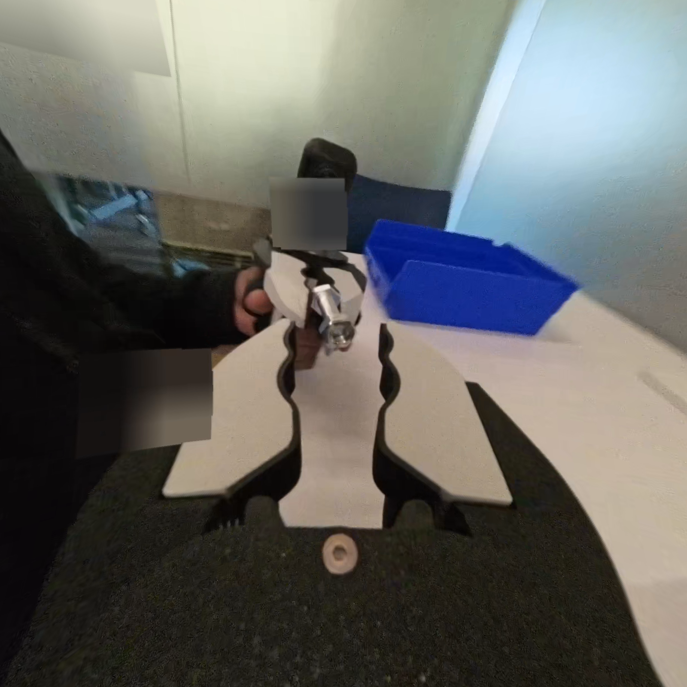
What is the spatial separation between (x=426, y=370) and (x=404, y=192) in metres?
1.250

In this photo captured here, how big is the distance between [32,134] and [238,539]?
1.640m

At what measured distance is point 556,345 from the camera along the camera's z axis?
0.504 m

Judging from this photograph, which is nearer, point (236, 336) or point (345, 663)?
point (345, 663)

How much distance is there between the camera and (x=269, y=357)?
0.098 m

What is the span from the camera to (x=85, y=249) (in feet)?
0.888

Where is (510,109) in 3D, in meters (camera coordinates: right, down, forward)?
(0.595, -0.839, 1.090)

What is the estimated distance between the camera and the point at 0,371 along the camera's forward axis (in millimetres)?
141

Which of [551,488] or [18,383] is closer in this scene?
[551,488]

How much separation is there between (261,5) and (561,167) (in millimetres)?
1060

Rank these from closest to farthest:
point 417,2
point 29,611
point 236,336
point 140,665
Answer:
point 140,665
point 29,611
point 236,336
point 417,2

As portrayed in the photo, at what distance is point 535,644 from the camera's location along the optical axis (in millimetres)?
40

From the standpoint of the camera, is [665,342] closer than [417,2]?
Yes

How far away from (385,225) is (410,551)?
1.949 ft

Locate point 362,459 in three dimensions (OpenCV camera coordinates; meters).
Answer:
(0.016, 0.100, 0.259)

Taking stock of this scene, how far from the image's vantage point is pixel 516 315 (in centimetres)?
47.8

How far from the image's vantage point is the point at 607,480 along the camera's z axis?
289 mm

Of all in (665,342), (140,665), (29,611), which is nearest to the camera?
(140,665)

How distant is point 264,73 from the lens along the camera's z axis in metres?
1.052

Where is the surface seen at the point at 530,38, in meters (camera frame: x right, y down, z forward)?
(0.626, -1.026, 1.023)

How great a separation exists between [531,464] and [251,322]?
0.247 meters

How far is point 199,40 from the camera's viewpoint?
3.196 ft

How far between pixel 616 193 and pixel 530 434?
74.1 cm
